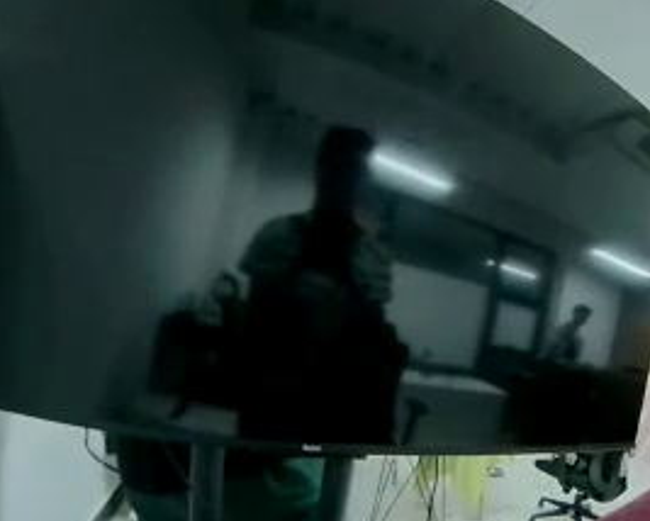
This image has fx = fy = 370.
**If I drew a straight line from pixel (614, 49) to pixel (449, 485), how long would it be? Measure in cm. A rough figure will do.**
281 centimetres

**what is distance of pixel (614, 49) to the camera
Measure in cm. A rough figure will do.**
152 centimetres

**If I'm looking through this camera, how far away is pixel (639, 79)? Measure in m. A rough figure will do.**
1.59 metres

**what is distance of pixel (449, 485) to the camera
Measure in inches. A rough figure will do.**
77 inches

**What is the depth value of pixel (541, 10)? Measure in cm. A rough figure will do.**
157 centimetres

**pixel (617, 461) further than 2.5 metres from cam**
no

